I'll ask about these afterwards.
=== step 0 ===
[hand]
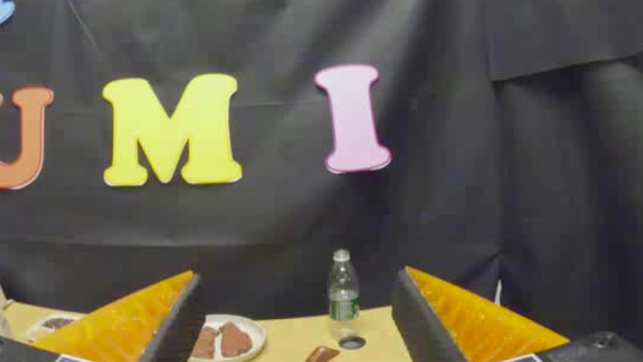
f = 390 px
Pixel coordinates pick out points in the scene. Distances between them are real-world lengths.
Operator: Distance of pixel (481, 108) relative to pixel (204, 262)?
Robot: 0.876 m
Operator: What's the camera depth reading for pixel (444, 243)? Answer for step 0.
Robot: 1.038 m
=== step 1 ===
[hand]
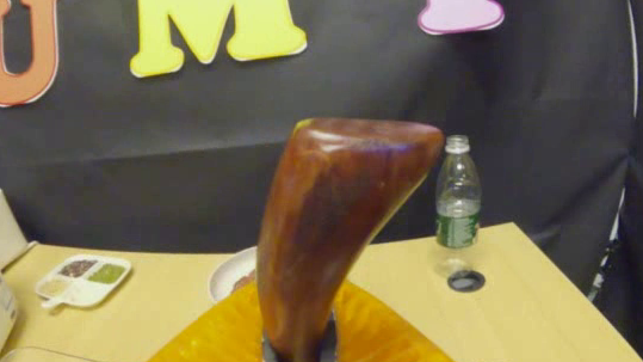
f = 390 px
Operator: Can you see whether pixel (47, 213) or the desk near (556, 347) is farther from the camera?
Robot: pixel (47, 213)
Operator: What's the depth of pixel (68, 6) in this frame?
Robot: 0.585 m
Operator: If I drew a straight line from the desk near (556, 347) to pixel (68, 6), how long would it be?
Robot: 1.040 m
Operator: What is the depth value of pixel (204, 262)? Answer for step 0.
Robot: 0.914 m
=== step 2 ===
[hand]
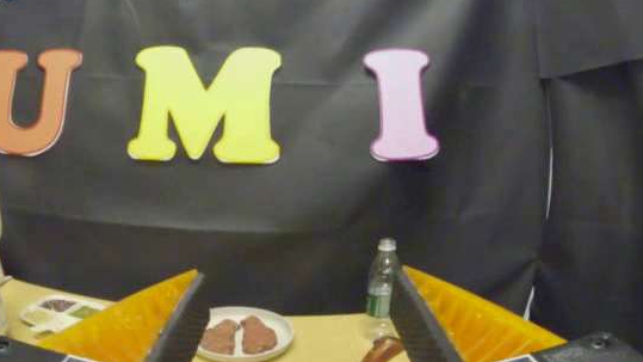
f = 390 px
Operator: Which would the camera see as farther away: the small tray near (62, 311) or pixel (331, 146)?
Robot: pixel (331, 146)
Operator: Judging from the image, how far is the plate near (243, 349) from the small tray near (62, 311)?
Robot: 0.377 m
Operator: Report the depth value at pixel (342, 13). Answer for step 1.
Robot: 0.633 m
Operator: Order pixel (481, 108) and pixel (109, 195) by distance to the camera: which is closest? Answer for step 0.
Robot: pixel (109, 195)
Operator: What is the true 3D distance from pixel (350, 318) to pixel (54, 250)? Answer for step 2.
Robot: 0.714 m
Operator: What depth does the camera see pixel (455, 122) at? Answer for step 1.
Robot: 0.705 m
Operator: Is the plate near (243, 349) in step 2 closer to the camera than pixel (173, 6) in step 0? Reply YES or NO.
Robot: YES
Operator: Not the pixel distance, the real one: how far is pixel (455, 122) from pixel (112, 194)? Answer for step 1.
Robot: 0.722 m
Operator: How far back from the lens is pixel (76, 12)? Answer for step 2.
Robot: 0.724 m
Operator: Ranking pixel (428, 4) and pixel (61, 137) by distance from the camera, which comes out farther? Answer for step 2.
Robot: pixel (428, 4)
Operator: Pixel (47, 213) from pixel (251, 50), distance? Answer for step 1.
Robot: 0.644 m
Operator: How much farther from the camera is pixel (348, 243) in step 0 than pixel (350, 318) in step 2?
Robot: 0.229 m
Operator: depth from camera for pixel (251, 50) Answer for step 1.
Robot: 0.659 m
